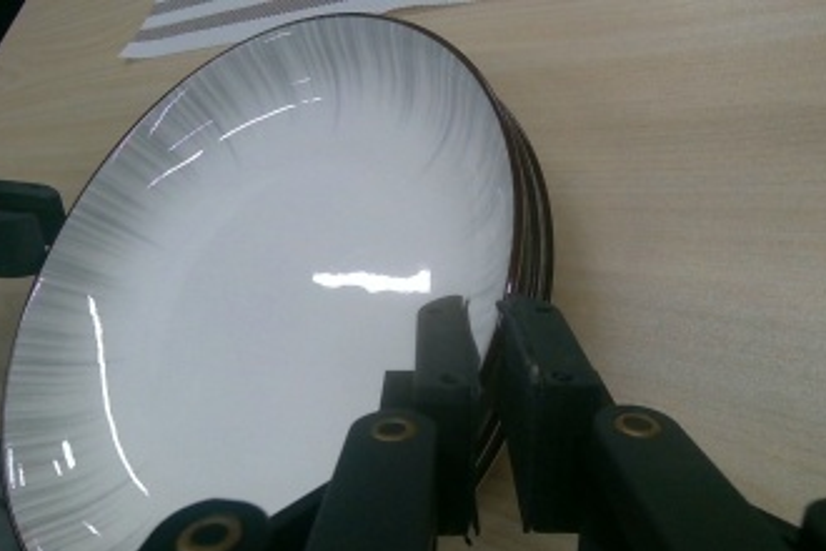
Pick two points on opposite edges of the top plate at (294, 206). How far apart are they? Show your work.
True span ≈ 19.3 cm
Opposite edges: (6, 481), (487, 92)
Apparent span = √((487 − 6)² + (481 − 92)²) = 619 px
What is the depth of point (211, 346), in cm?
19.8
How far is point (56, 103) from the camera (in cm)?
38.3
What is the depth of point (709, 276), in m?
0.145
